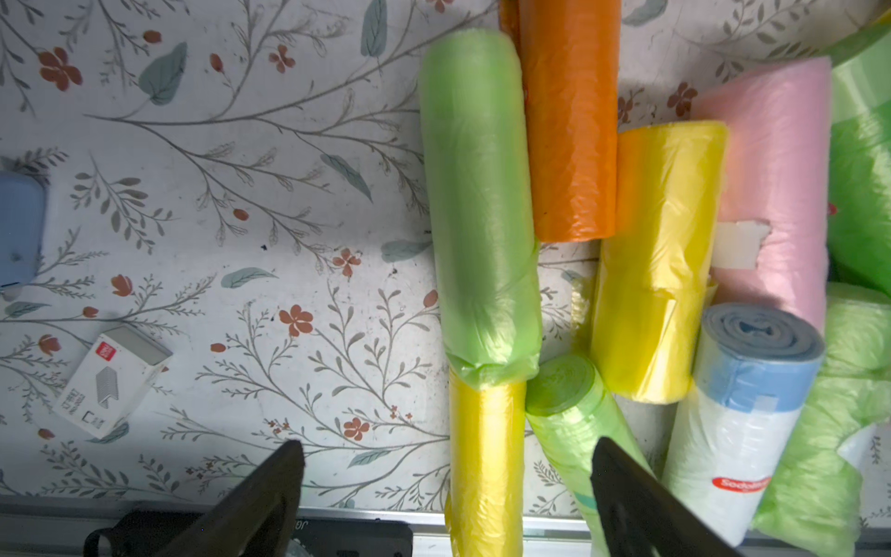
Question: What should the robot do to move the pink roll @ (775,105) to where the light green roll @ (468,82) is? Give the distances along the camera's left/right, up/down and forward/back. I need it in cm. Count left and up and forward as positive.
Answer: [+13.4, +0.3, -1.0]

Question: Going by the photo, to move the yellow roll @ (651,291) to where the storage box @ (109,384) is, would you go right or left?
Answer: left

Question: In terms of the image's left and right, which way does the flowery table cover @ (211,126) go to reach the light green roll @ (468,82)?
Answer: right

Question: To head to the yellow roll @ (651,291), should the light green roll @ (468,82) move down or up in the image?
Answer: down

